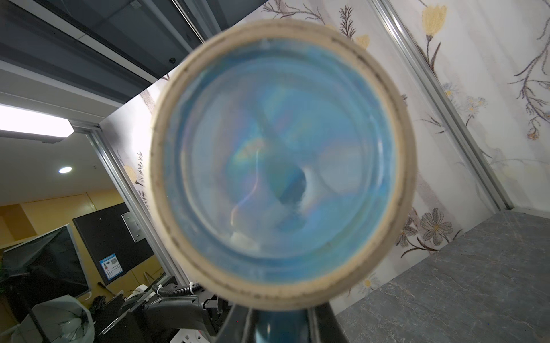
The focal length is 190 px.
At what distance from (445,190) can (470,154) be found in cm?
12.5

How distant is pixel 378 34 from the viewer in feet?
2.016

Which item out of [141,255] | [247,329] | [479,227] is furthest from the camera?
[141,255]

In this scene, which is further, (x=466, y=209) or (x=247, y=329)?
(x=466, y=209)

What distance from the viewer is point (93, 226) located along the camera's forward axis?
69.5cm

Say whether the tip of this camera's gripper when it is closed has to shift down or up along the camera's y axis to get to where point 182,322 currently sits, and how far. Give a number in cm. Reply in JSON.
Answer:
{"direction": "down", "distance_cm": 20.0}

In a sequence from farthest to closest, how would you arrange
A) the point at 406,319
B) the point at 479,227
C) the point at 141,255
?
1. the point at 141,255
2. the point at 479,227
3. the point at 406,319

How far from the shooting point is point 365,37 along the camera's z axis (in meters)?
0.620

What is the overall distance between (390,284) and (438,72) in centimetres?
62.2

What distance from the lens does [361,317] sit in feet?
1.826

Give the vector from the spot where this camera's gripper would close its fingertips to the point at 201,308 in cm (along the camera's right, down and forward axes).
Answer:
(-12.3, 15.8, 20.9)

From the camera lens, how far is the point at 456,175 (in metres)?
0.609

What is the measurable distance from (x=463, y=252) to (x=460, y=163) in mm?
249

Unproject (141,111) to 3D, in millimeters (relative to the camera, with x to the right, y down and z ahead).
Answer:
(-506, -190, 709)

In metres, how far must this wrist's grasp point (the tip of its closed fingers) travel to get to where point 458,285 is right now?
0.623

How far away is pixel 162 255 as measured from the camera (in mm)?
683

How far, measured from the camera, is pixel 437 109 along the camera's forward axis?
1.986ft

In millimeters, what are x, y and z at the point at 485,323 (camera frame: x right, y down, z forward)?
(410, 292, 384)

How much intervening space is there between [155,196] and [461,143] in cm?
81.2

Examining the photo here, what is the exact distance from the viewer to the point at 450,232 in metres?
0.612

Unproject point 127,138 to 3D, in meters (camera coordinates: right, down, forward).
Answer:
(-0.562, -0.099, 0.714)

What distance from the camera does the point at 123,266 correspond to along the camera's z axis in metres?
0.707

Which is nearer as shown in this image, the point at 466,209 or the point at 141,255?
the point at 466,209

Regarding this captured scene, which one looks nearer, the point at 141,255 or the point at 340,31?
the point at 340,31

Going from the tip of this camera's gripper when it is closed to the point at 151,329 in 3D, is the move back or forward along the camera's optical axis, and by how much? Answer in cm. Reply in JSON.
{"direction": "forward", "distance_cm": 26.1}

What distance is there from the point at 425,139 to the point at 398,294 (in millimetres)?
446

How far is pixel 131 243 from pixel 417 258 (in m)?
1.038
